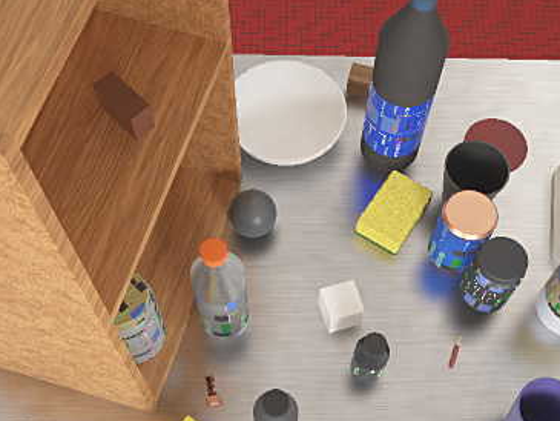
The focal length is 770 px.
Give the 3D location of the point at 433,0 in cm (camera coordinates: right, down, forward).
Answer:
(17.5, -23.6, 91.0)

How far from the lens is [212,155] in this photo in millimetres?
1096

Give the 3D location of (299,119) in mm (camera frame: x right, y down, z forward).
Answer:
(31, -136, 1204)

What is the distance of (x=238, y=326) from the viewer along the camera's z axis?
1.006 m

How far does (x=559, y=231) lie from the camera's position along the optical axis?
3.651 feet

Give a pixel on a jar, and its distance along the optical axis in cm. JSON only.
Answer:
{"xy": [494, 274], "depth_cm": 96.5}

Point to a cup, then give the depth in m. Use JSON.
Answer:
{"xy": [474, 169], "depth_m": 1.127}

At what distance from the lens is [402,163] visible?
3.770ft

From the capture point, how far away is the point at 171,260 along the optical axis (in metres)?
1.075

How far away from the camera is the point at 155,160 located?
0.809 m

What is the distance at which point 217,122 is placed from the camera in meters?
1.021

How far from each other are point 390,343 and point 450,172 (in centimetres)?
26.7

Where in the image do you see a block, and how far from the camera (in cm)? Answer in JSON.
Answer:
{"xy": [125, 105], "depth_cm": 79.8}

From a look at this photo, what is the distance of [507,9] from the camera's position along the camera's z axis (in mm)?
2143
